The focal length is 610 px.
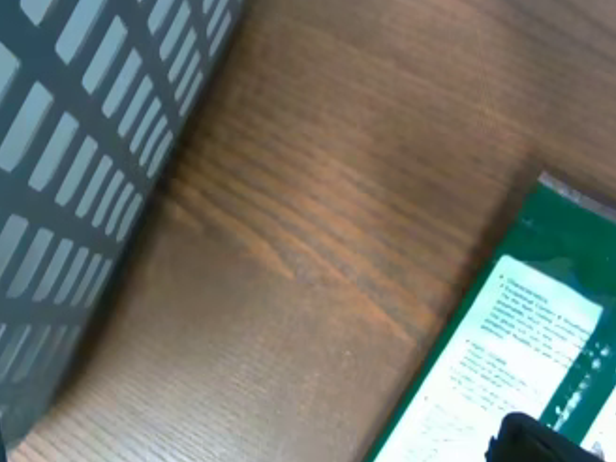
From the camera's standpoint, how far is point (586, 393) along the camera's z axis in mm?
291

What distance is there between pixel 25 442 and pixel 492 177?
0.996 feet

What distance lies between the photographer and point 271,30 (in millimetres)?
379

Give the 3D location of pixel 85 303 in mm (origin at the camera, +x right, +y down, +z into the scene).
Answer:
(-117, 38, 309)

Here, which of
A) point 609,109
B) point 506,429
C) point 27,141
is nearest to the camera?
point 506,429

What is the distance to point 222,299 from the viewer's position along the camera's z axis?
13.54 inches

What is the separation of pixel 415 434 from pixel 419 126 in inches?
6.74

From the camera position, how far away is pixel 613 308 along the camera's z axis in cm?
29.8

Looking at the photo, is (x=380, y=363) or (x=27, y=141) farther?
(x=380, y=363)

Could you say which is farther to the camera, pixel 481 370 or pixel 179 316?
pixel 179 316

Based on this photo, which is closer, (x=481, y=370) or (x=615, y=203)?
(x=481, y=370)

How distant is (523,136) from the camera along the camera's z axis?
36.0 centimetres

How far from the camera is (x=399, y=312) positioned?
1.117 ft

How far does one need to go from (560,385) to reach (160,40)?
0.773 feet

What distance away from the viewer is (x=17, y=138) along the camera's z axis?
0.566 ft

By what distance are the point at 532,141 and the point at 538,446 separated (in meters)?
0.302

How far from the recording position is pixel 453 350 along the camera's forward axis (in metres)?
0.302

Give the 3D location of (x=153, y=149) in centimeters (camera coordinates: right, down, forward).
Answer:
(-7.9, -4.1, 30.2)

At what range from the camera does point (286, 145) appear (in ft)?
1.189

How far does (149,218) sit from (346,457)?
0.173 metres

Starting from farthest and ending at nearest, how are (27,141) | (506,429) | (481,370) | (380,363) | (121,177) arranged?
1. (380,363)
2. (481,370)
3. (121,177)
4. (27,141)
5. (506,429)

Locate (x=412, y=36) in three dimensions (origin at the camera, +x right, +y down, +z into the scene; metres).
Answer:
(0.061, -0.117, 0.376)
